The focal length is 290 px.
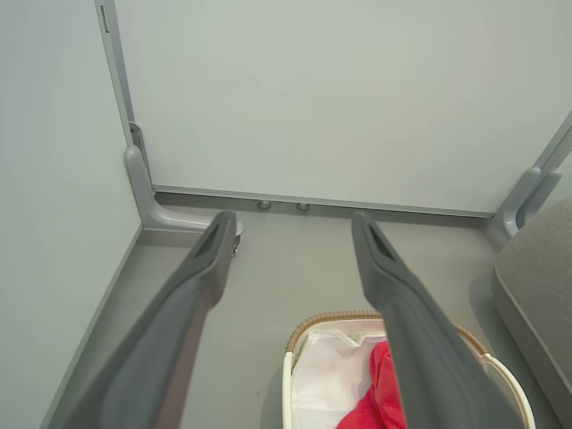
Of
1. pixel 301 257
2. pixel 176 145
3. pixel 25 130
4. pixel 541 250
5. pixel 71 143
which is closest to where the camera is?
pixel 25 130

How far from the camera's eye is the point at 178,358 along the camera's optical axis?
0.203 feet

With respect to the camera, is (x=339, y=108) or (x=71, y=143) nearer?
(x=71, y=143)

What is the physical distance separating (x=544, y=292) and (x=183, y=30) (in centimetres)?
76.6

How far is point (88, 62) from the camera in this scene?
0.362 meters

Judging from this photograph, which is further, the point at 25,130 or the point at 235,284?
the point at 235,284

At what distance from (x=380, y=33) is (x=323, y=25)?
10.6cm

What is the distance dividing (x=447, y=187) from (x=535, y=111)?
0.810 ft

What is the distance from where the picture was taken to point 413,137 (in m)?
0.649

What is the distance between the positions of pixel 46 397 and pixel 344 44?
0.696m

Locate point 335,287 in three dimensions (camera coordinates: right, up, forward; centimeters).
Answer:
(11.2, -16.2, 65.0)

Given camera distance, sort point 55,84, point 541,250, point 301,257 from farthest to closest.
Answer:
point 301,257, point 541,250, point 55,84

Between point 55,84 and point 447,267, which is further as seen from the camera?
point 447,267

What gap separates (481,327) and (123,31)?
91.5cm

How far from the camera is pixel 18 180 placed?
10.90 inches

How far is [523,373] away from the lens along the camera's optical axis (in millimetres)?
545

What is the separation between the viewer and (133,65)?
20.54 inches

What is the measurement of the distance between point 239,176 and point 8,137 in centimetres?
46.4

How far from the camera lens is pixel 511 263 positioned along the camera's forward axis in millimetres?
549

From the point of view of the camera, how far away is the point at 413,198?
2.519 ft

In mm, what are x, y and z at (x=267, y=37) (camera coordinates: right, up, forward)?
(-32, 318, 504)

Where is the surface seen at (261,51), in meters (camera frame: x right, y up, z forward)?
(-0.044, 0.301, 0.518)

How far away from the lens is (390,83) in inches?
22.30
